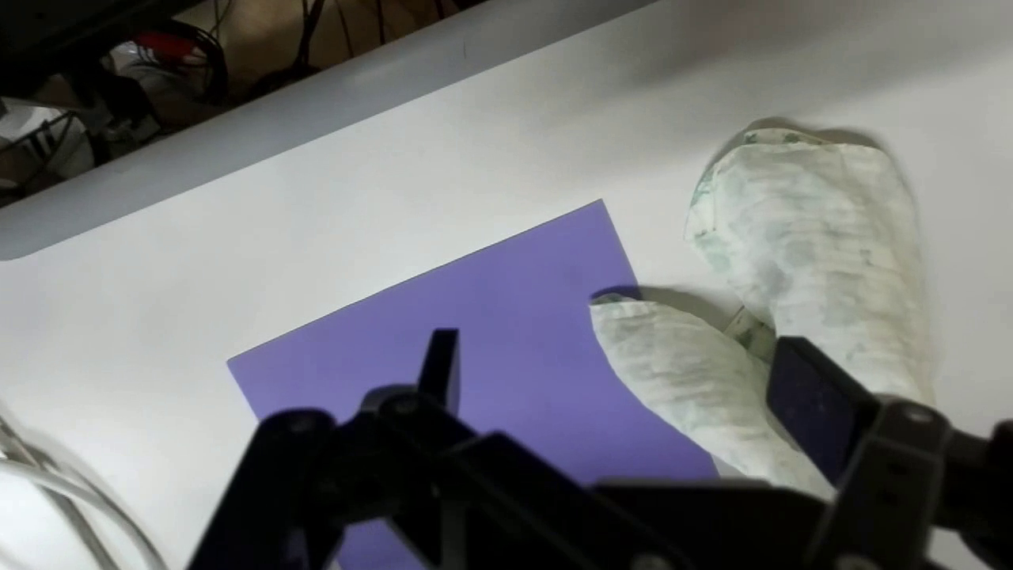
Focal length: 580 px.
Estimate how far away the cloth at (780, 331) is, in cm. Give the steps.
Real span ≈ 16.5 cm
Edges: (691, 437), (904, 186)
Span in the image = √((904 − 691)² + (437 − 186)²) = 329 px
Distance = focal length × real span ÷ span in the image = 580 × 16.5 ÷ 329 = 29.1 cm
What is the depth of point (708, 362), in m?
0.292
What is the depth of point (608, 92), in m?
0.312
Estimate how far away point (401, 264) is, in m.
0.347
